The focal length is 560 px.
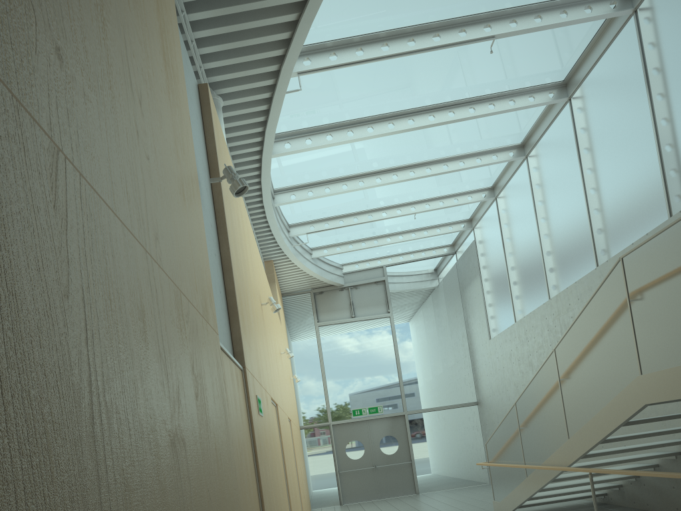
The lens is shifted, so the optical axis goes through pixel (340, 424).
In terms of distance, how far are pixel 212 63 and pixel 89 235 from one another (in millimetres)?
5322

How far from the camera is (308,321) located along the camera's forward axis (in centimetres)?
1480

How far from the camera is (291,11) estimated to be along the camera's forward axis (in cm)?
508

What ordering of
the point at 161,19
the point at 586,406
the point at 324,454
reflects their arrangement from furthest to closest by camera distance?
the point at 324,454 > the point at 586,406 > the point at 161,19

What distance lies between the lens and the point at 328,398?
1471cm

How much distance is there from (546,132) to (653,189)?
3108 mm

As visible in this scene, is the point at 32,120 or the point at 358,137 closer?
the point at 32,120

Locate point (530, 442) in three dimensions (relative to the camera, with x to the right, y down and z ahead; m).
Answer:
(2.47, 0.24, 7.35)

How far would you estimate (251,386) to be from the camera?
414cm

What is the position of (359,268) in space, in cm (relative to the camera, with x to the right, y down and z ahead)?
(50, -412, 1491)

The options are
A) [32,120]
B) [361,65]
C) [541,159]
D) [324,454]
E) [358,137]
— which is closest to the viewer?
[32,120]

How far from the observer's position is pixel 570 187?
28.1ft

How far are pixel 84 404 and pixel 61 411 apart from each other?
0.11 metres

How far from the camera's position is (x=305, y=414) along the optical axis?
14672 millimetres

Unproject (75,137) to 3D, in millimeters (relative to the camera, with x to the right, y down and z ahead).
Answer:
(-575, -623, 1226)

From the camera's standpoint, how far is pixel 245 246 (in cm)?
537

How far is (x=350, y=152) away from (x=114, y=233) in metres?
8.44

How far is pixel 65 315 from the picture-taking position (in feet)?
3.43

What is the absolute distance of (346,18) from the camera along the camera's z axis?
235 inches

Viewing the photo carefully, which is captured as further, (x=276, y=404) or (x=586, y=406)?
(x=276, y=404)

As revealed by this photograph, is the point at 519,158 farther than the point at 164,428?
Yes

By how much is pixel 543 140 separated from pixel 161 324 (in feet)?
31.0

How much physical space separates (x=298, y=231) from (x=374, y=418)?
5.26 meters
